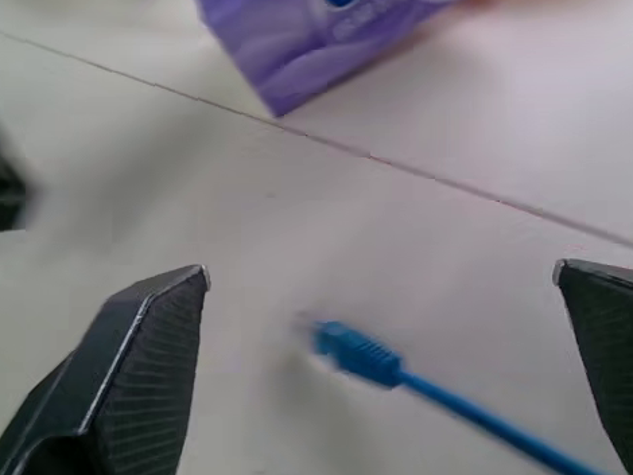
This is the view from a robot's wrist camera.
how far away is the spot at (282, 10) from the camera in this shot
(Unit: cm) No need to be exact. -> The spot at (282, 10) sits about 23cm away.
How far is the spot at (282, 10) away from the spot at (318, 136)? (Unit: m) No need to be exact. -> I get 0.06m.
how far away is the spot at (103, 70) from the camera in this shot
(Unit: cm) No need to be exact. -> Approximately 32cm.
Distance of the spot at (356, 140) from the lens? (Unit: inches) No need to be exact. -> It's roughly 8in from the lens.
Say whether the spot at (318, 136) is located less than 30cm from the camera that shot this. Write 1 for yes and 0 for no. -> 1
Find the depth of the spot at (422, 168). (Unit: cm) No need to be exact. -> Approximately 19cm.
